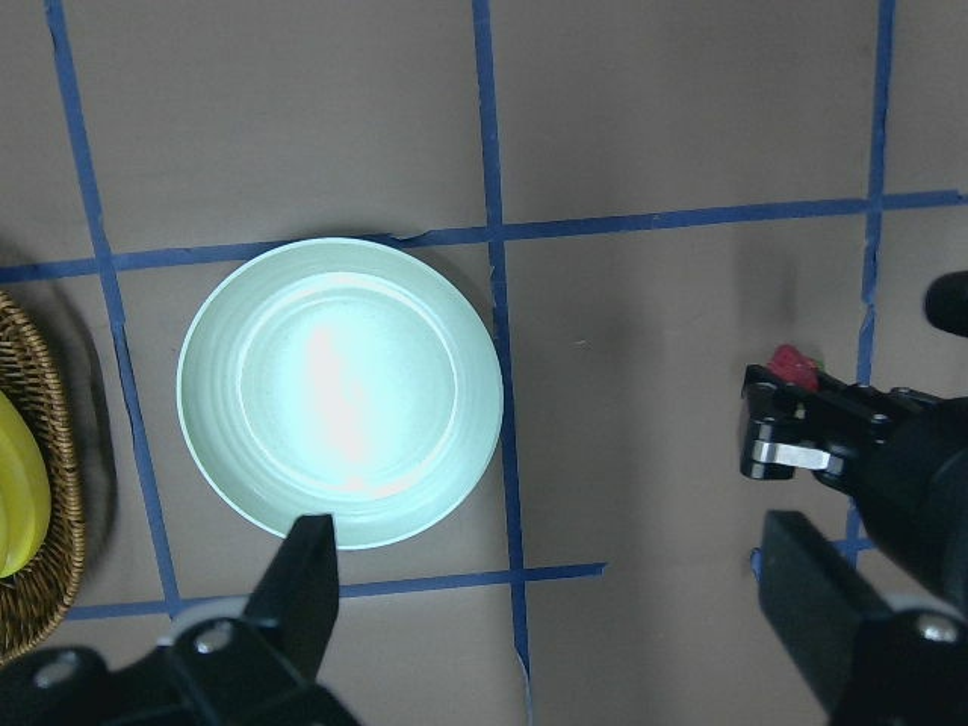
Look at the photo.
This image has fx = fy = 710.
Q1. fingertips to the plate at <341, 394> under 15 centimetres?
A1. no

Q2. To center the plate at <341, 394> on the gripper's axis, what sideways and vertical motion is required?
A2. left 11.7 centimetres; down 4.2 centimetres

